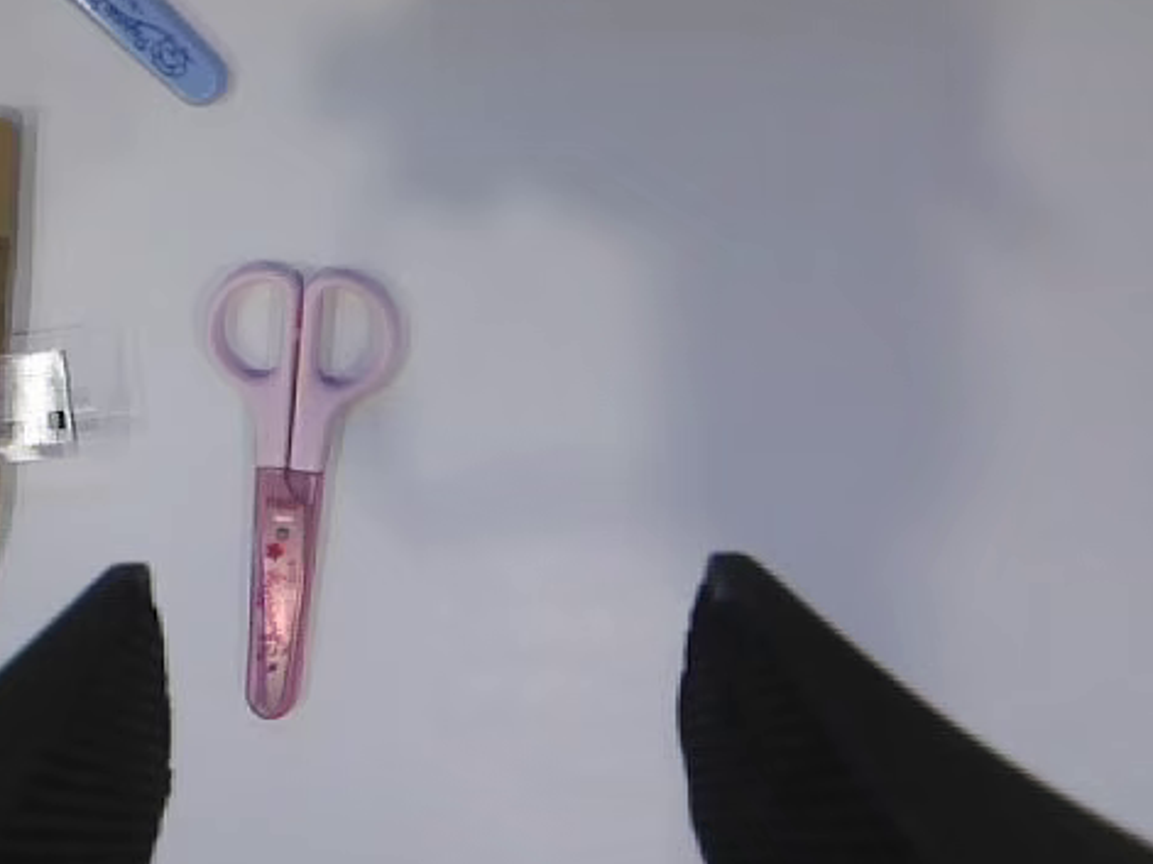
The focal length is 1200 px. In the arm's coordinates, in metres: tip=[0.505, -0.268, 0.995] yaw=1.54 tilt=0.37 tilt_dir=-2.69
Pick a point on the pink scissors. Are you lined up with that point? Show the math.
Pink scissors: pixel (290, 498)
Going straight down, the gripper lands at: (532, 358)
Gap right in the picture ≈ -0.065 m
Gap up in the picture ≈ -0.038 m
Picture right, in the arm's axes = (cos(yaw), sin(yaw)) = (cos(1.54), sin(1.54)) = (0.031, 1.000)
Picture up, in the arm's axes = (-sin(yaw), cos(yaw)) = (-1.000, 0.031)
Move = gap right × picture right + gap up × picture up = -0.065 × (0.031, 1.000) + (-0.038) × (-1.000, 0.031) = (0.036, -0.066) m
New position = tip + move = (0.505, -0.268) + (0.036, -0.066) = (0.541, -0.334) m
Length of the move = √(0.036² + (-0.066)²) = 0.075 m
Lined up (within 0.02 m)? 0.075 ≥ 0.02, so no
